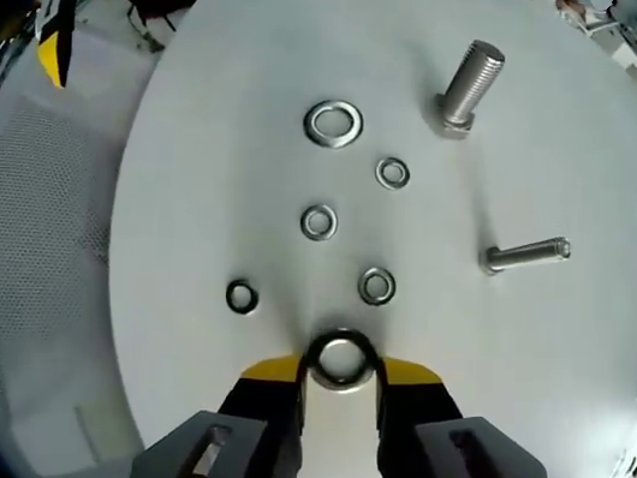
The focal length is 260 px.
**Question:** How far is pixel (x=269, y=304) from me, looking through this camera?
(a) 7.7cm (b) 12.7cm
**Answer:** b

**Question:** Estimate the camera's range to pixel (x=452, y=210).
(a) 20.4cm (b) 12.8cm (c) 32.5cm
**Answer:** b

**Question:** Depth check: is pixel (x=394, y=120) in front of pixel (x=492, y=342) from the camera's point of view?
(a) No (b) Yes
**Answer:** a

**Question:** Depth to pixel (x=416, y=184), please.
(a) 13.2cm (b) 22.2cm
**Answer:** a

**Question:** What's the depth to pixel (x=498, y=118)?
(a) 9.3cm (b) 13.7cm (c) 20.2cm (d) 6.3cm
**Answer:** b

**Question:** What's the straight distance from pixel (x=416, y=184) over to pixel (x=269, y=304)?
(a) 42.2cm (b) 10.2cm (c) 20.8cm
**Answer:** b

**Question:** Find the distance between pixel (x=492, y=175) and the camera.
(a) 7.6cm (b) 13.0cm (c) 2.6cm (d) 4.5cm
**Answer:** b

